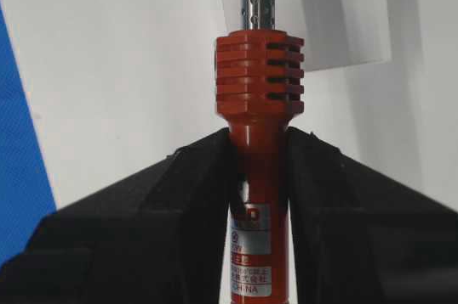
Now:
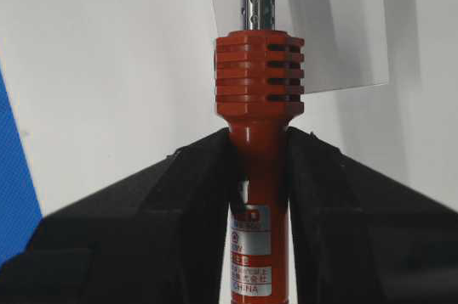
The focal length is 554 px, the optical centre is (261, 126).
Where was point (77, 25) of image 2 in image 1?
[89, 11]
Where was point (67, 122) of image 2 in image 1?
[79, 108]
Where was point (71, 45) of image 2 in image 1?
[82, 31]
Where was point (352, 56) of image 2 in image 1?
[356, 35]
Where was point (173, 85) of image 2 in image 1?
[182, 69]
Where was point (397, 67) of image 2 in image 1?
[401, 48]
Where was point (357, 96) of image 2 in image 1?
[362, 77]
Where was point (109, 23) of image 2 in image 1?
[119, 9]
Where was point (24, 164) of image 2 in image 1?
[37, 150]
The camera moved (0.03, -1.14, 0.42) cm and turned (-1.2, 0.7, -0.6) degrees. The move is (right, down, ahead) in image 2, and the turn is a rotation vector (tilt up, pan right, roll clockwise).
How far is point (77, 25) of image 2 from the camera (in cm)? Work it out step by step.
In image 1: (89, 11)
Lens distortion: small
Corrected for the turn = (89, 11) rotated by (1.2, -0.7, 0.6) degrees = (82, -3)
Disparity in y = -3 - 25 = -28 px
Pixels from centre = -3 - 126 = -129 px
Depth = (focal length * move down - pixels from centre * move ahead) / disparity = (554 * (-1.14) - (-129) * 0.42) / (-28) = (-631.56 - (-54.18)) / (-28) = -577.38 / (-28) = 20.6 cm
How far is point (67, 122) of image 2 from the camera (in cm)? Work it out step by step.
In image 1: (79, 108)
Lens distortion: small
Corrected for the turn = (79, 108) rotated by (1.2, -0.7, 0.6) degrees = (72, 94)
Disparity in y = 94 - 122 = -28 px
Pixels from centre = 94 - 126 = -32 px
Depth = (focal length * move down - pixels from centre * move ahead) / disparity = (554 * (-1.14) - (-32) * 0.42) / (-28) = (-631.56 - (-13.44)) / (-28) = -618.12 / (-28) = 22.1 cm
